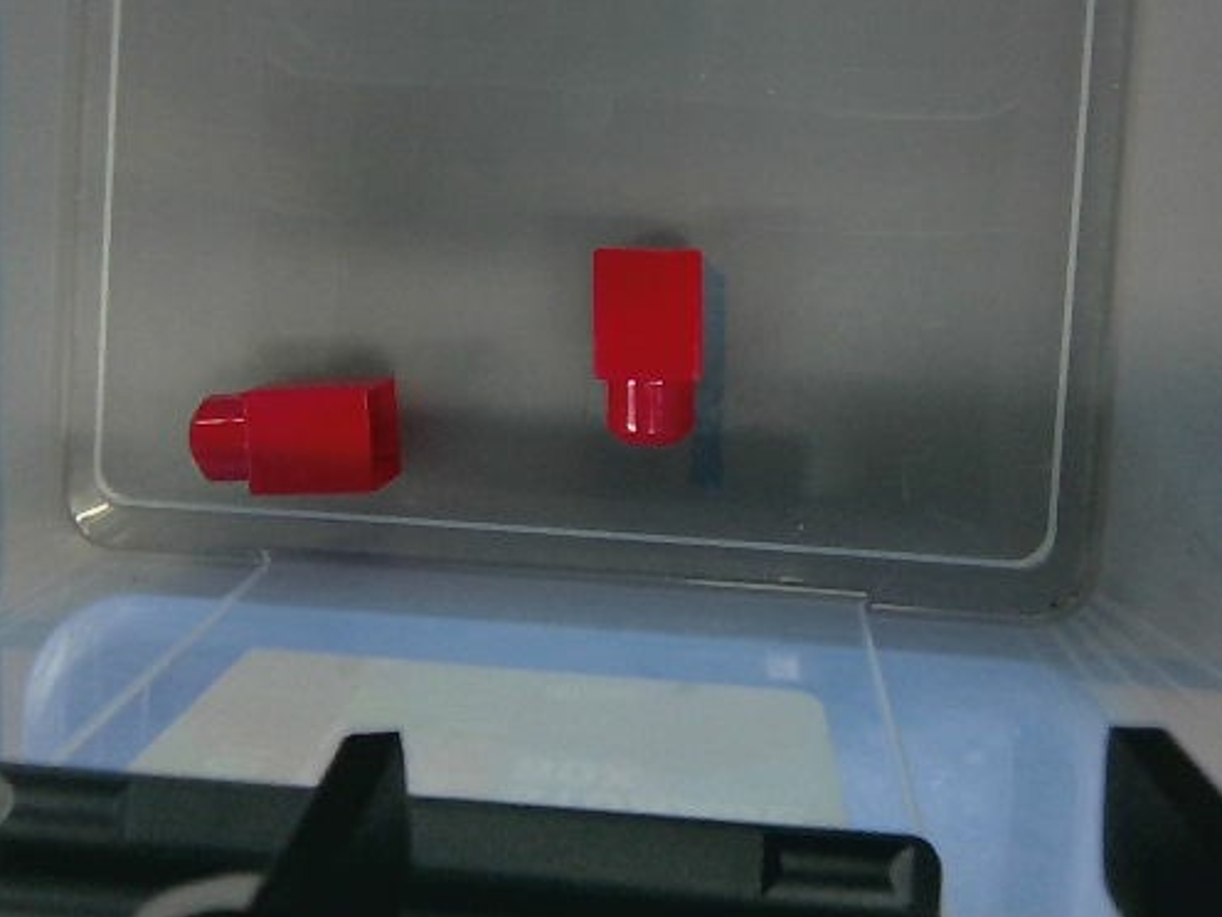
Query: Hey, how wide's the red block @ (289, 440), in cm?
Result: 3.0 cm.
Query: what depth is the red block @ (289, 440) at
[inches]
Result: 12.4 in.
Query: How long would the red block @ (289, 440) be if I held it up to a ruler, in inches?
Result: 2.2 in.
